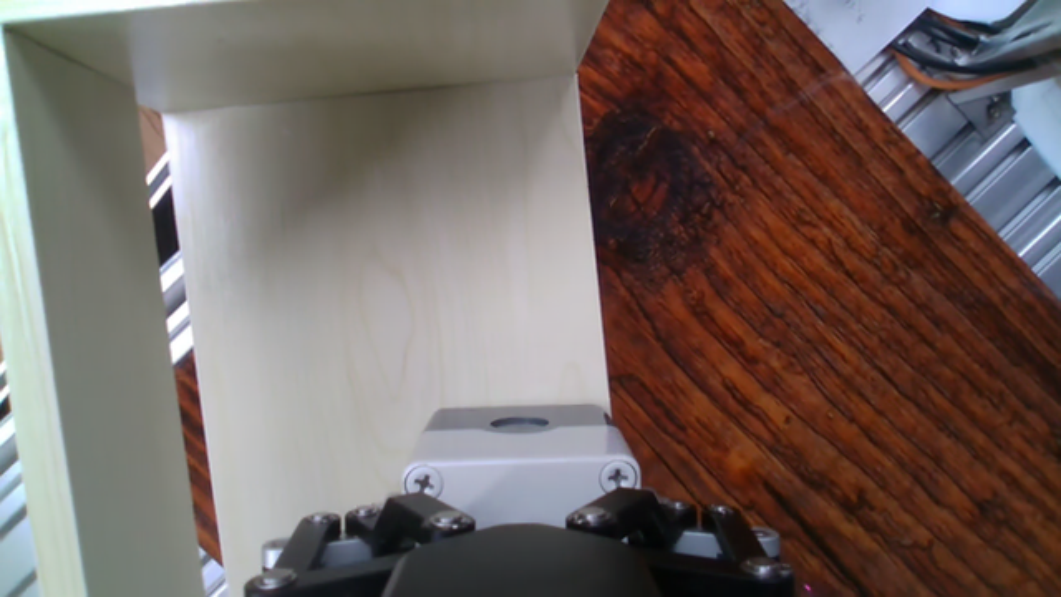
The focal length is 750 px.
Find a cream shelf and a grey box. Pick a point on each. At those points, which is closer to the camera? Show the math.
Cream shelf: at (372, 284), depth ≈ 30.7 cm
Grey box: at (519, 461), depth ≈ 23.5 cm
Compare the depths: 23.5 < 30.7
Answer: grey box
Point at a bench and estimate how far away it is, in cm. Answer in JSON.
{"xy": [796, 284], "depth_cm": 58.5}
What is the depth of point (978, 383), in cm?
59.8
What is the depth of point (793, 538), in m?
0.60
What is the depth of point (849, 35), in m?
0.57
